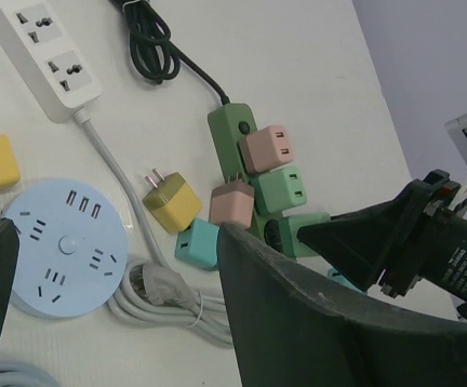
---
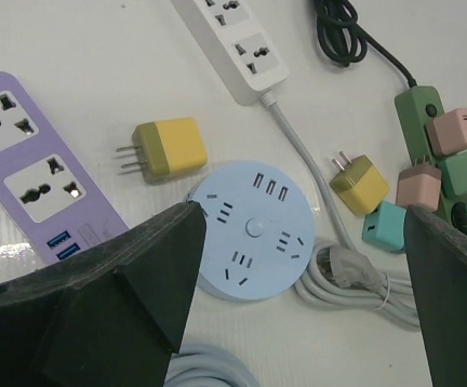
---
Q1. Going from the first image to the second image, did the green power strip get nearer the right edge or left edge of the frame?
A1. right edge

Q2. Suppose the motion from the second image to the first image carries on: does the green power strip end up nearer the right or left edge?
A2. left

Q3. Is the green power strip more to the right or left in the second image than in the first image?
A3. right

